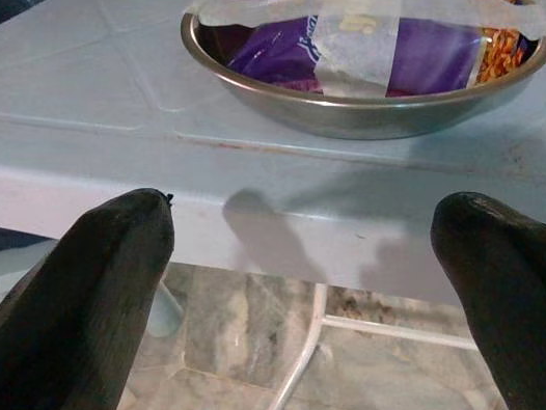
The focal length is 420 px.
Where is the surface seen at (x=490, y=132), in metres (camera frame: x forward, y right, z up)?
(0.170, 0.089, 0.030)

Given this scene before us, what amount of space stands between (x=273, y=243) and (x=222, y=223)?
0.02 metres

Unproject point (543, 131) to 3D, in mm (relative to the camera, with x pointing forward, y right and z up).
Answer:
(168, 110, 30)

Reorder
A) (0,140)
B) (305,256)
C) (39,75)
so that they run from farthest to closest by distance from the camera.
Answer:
(39,75) > (0,140) > (305,256)

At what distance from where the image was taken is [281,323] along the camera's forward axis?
936mm

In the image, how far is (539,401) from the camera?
0.07 m

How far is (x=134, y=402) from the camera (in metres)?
0.86

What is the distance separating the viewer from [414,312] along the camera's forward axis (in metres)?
0.92

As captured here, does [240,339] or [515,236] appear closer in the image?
[515,236]

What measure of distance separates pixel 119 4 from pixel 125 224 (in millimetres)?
292

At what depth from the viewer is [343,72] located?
16.4 centimetres

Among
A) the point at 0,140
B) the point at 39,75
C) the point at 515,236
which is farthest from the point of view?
the point at 39,75

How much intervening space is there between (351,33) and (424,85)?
0.119ft

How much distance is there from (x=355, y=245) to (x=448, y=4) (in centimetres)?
11.3

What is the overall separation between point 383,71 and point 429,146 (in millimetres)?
35

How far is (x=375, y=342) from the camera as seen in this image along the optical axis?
889 millimetres

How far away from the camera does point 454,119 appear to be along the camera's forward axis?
163 millimetres

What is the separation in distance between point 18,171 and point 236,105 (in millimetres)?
95

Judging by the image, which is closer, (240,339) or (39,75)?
(39,75)

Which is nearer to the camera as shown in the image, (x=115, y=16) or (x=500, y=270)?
(x=500, y=270)

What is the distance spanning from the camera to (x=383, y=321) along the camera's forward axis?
2.977 ft

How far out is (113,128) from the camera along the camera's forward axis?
19.0 centimetres

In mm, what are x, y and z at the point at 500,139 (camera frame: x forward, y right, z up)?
(166, 91, 26)
